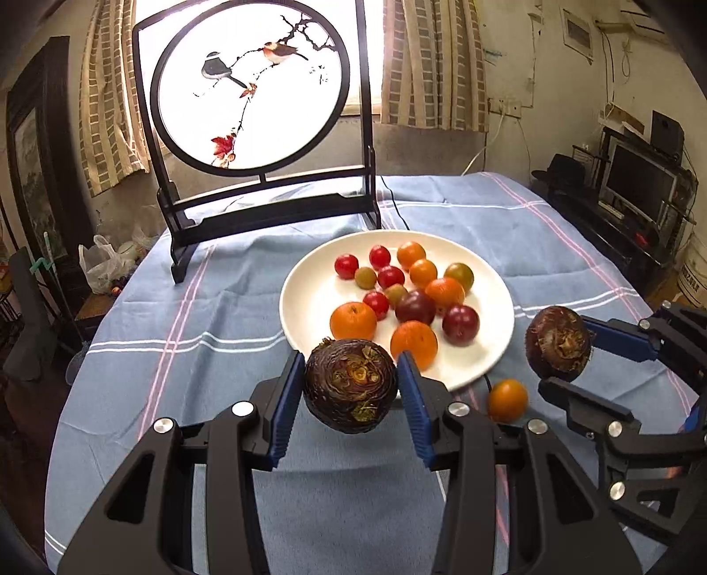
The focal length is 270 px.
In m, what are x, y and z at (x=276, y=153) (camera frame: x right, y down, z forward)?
(-0.111, -0.208, 0.364)

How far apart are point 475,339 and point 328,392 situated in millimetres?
208

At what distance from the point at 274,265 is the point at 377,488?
1.052 feet

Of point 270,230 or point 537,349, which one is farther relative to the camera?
point 270,230

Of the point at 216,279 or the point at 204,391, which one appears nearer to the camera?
the point at 204,391

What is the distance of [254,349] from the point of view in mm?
275

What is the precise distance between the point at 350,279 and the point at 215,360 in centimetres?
18.9

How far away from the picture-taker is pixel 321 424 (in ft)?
0.691

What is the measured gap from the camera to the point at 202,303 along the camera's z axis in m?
0.332

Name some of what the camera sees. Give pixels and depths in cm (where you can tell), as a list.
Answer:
- dark brown water chestnut (348,385)
- monitor (640,181)
- white plate (309,301): 30.8 cm
- blue striped tablecloth (185,309): 32.4 cm
- black framed round bird screen (251,89): 29.0 cm

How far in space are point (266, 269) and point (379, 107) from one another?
2.803 feet

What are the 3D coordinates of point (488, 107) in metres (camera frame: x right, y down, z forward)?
(0.608, -0.800, 0.876)

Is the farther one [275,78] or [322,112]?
[322,112]

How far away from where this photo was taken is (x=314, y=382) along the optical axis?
108mm

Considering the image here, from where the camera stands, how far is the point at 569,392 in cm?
8.7

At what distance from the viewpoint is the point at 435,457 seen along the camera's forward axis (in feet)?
0.206

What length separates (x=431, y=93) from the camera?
2.359ft

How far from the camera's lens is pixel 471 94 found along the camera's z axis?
729mm
